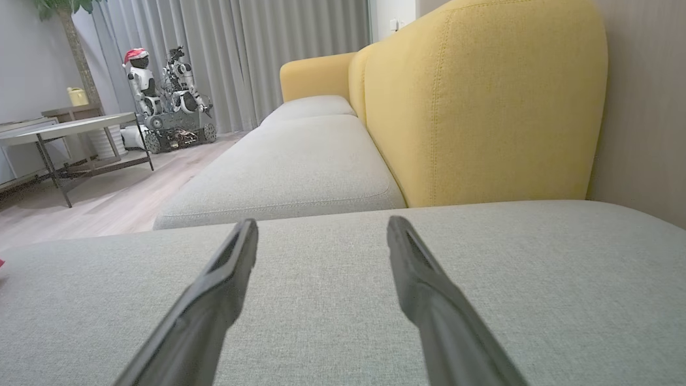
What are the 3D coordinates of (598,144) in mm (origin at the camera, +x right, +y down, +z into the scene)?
(462, -88, 608)

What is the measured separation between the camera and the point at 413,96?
613 mm

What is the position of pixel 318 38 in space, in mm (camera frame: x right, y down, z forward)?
(-268, -1675, 3512)

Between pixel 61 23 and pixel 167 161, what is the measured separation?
5.421 ft

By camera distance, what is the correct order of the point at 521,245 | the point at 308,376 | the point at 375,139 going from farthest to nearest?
the point at 375,139
the point at 521,245
the point at 308,376

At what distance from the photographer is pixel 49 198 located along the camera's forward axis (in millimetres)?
1992

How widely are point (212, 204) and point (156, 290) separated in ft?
1.188

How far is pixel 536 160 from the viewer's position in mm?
573

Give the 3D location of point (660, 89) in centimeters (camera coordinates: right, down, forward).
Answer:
(46.3, -15.0, 48.6)

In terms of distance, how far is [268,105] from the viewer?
3.733m

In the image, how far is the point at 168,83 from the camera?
3222mm

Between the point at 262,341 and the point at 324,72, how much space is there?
2791 mm

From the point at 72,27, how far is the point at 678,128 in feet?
13.079

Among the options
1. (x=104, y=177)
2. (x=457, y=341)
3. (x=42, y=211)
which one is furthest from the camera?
(x=104, y=177)

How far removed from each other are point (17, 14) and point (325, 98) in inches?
105.20

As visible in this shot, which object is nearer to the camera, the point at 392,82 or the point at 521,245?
the point at 521,245

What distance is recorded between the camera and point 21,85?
7.858 feet

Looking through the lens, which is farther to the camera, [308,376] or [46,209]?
[46,209]

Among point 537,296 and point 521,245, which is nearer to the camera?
point 537,296

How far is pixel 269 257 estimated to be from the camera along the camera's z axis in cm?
37.3

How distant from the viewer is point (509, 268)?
1.067 ft

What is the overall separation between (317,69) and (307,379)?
2.844 meters

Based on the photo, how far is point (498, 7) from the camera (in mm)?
516
